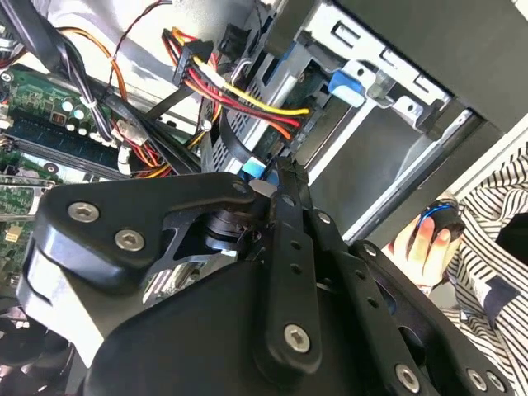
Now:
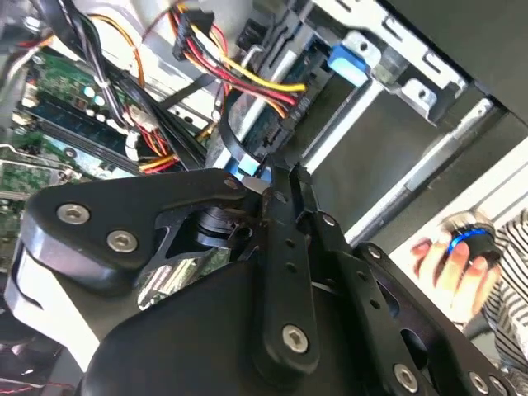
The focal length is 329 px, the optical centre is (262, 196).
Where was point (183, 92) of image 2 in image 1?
[169, 101]
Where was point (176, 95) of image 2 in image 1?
[161, 103]
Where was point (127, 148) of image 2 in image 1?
[119, 164]
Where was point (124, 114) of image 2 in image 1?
[113, 130]
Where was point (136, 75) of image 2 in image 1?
[116, 86]
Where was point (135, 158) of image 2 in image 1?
[128, 172]
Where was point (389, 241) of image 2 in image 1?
[383, 237]
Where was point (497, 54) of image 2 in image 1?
[476, 74]
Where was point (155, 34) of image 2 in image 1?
[129, 40]
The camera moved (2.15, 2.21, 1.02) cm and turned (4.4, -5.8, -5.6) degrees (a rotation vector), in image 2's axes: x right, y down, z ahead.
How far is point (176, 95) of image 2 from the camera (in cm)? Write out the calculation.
Same point in image 1: (161, 103)
Lens distortion: small
Without the rotation = (161, 103) rotated by (-4.4, 5.8, 5.6) degrees = (206, 124)
Parallax in x = 206 - 176 = 30 px
Pixels from centre = 206 - 262 = -56 px
Depth = (focal length * move right - pixels from centre * move ahead) / parallax = (329 * 2.15 - (-56) * 1.02) / 30 = (707.35 - (-57.12)) / 30 = 764.47 / 30 = 25.5 cm
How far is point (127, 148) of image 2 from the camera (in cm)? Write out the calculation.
Same point in image 1: (119, 164)
Lens distortion: small
Without the rotation = (119, 164) rotated by (-4.4, 5.8, 5.6) degrees = (160, 178)
Parallax in x = 160 - 127 = 33 px
Pixels from centre = 160 - 262 = -102 px
Depth = (focal length * move right - pixels from centre * move ahead) / parallax = (329 * 2.15 - (-102) * 1.02) / 33 = (707.35 - (-104.04)) / 33 = 811.39 / 33 = 24.6 cm
